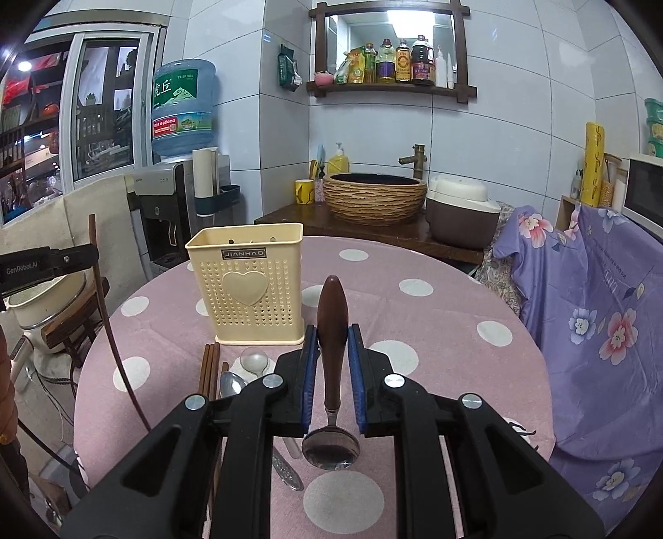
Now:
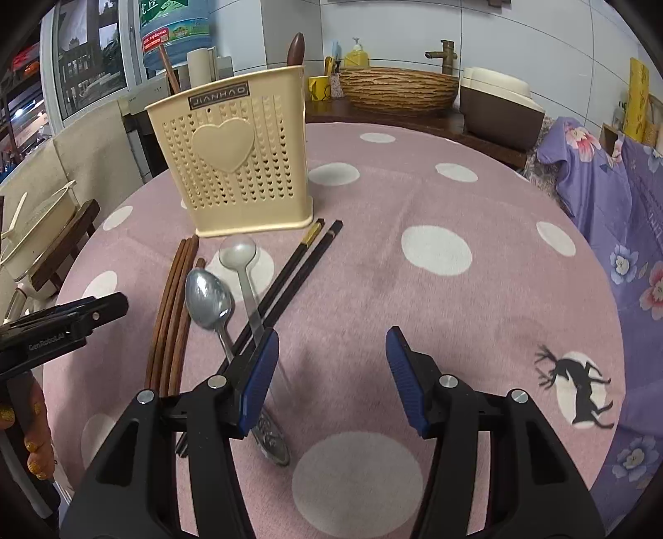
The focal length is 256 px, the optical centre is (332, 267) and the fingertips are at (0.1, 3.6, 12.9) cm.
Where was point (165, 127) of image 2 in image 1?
[201, 266]
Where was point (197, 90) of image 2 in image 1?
[228, 246]
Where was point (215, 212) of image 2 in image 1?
[233, 329]
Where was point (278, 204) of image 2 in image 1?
[281, 328]
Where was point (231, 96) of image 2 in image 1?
[253, 256]
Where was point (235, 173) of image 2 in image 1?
[252, 306]
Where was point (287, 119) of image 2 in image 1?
[290, 277]
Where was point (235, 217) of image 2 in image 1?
[249, 334]
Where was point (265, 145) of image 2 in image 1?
[274, 290]
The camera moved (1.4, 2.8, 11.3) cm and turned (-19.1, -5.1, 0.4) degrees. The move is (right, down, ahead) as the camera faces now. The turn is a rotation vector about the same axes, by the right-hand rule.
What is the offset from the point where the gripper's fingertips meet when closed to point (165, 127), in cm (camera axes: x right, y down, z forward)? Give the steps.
In image 1: (201, 266)
Lens distortion: too large to triangulate
Depth by eye ≈ 16.1 cm
Right of the camera ≈ -14.4 cm
Down from the camera ≈ -12.1 cm
Offset = (right, down, depth) − fingertips = (-14.4, -12.1, 16.1) − (0.1, 3.6, 12.9) = (-14.5, -15.7, 3.2) cm
If I closed now, would that point be between the fingertips? no
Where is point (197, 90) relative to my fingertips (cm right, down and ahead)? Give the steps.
In image 1: (228, 246)
Lens distortion: too large to triangulate
Depth by eye ≈ 14.3 cm
Right of the camera ≈ -10.6 cm
Down from the camera ≈ -13.9 cm
Offset = (right, down, depth) − fingertips = (-10.6, -13.9, 14.3) − (0.1, 3.6, 12.9) = (-10.7, -17.5, 1.4) cm
If I closed now, would that point be between the fingertips? no
